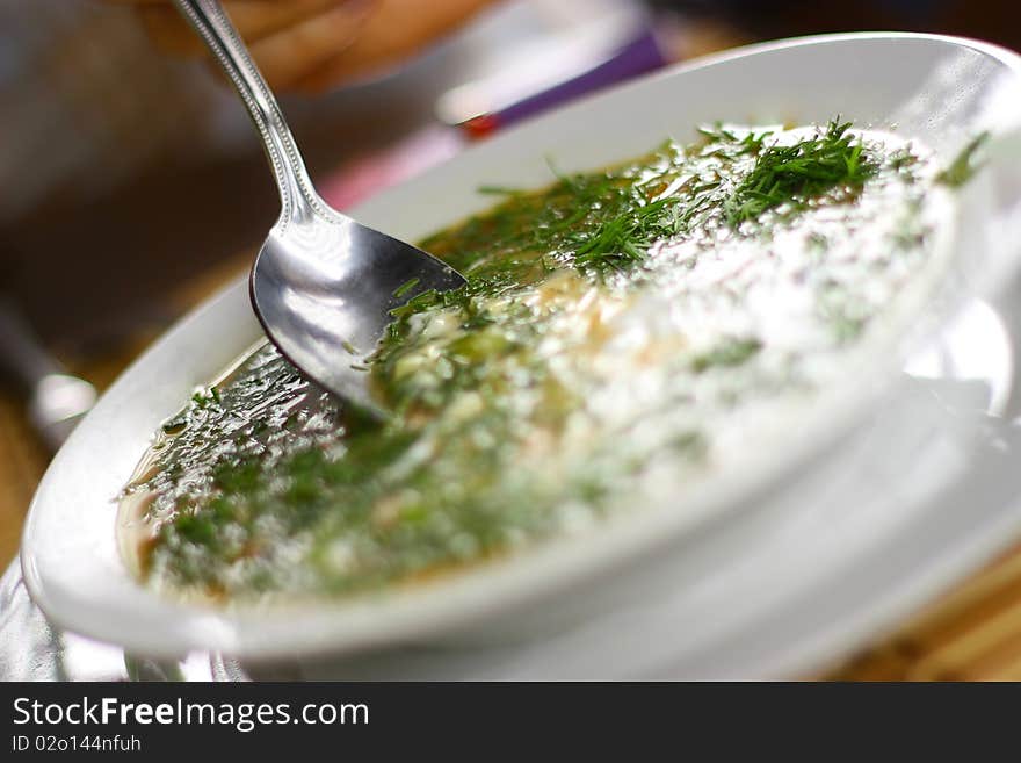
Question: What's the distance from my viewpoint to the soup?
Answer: 11 inches

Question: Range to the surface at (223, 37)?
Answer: 14 inches

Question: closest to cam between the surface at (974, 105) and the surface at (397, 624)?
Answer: the surface at (397, 624)

